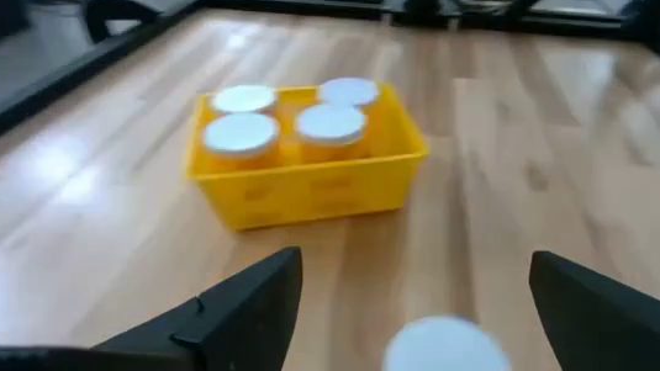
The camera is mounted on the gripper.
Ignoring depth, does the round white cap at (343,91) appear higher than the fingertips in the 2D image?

Yes.

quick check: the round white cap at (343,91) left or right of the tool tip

Left, as far as I can tell.

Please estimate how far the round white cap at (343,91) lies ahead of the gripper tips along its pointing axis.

It's 22.1 cm.

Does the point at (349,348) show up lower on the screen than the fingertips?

Yes.

